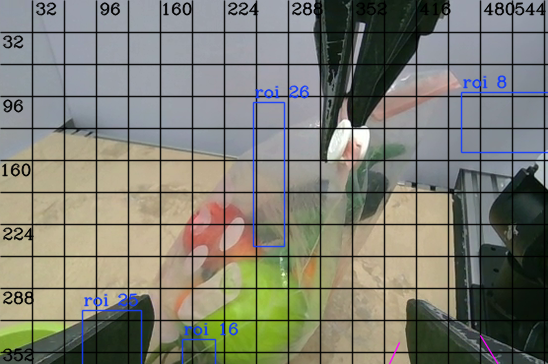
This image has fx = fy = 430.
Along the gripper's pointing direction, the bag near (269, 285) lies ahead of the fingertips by 74 millimeters.
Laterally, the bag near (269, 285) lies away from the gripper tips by 11 millimeters left.
